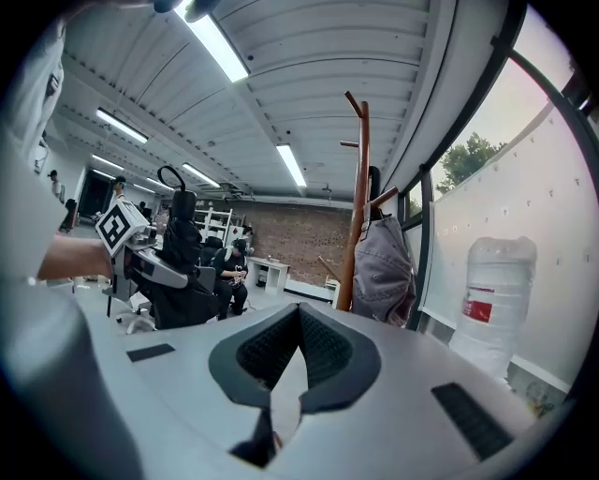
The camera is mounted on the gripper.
- Between the coat stand at (360, 207) and the surface at (423, 297), which is further from where the shot was taken?
- The surface at (423, 297).
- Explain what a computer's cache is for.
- A cache keeps recently or often used data close at hand so the computer can get to it faster.
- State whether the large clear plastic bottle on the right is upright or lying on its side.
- Upright
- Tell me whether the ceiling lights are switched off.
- No, they're on.
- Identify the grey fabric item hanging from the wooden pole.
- A bag
